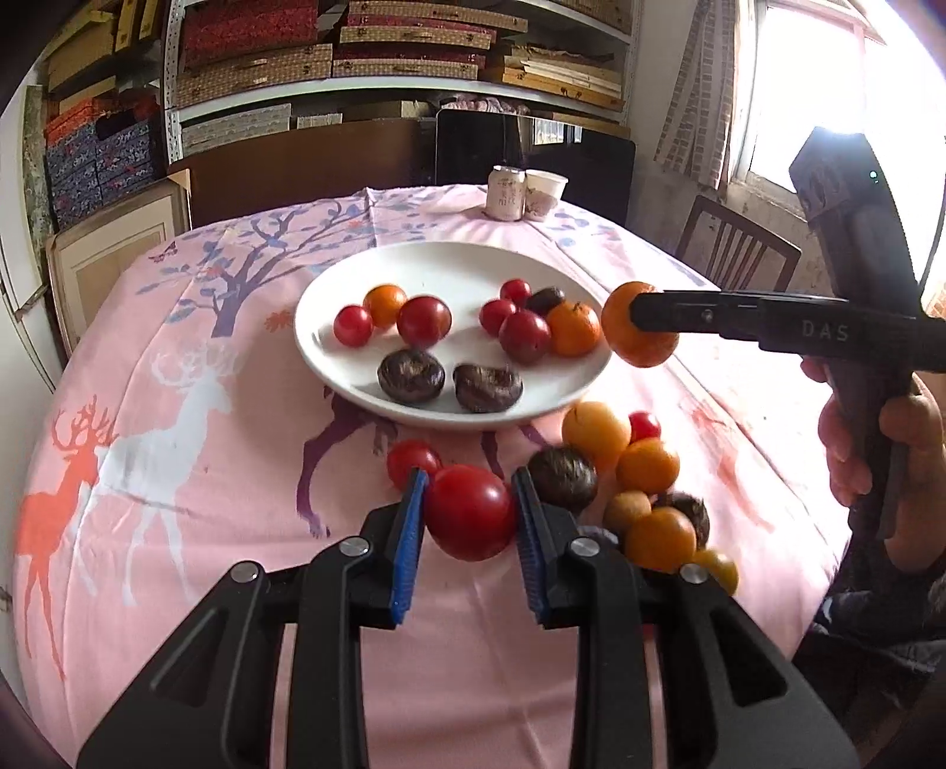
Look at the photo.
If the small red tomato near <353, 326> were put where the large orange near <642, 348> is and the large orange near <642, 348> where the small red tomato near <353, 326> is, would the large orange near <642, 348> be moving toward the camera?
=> no
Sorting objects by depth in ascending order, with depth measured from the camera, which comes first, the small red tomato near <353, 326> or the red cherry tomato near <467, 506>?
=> the red cherry tomato
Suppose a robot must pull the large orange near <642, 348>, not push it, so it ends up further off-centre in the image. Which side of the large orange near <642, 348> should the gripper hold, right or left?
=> right
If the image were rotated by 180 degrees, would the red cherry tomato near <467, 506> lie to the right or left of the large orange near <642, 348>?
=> right
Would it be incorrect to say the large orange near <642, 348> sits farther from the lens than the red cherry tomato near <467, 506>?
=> no
